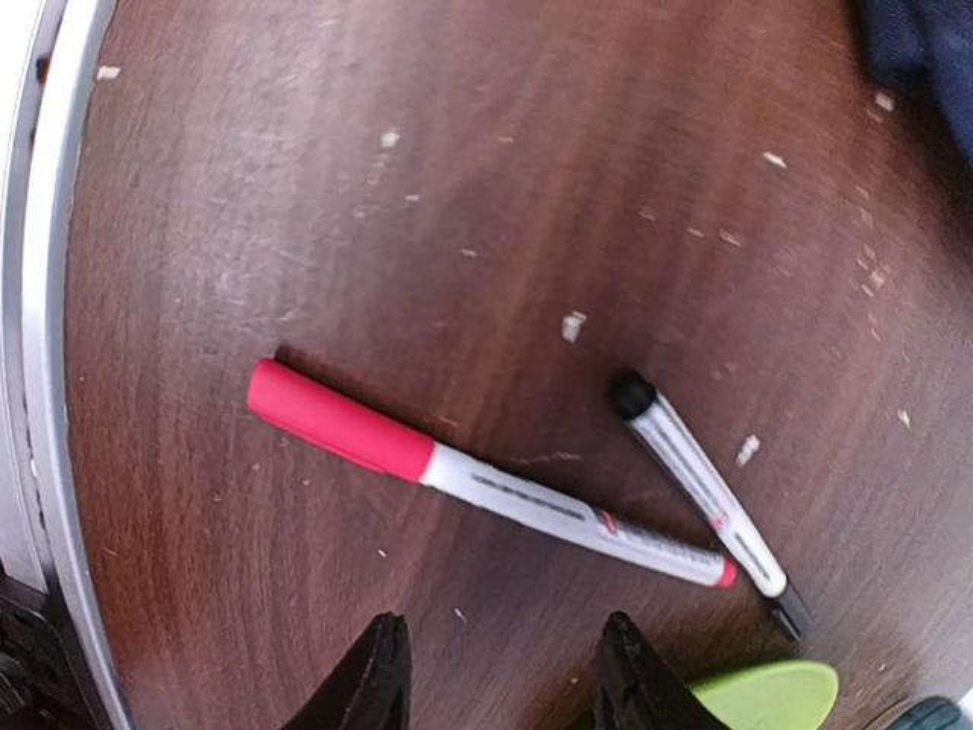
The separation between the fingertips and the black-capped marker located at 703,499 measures 2.4 inches.
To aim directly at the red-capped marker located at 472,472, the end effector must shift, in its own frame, up.
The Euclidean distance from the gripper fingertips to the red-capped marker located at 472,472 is 1.4 inches.
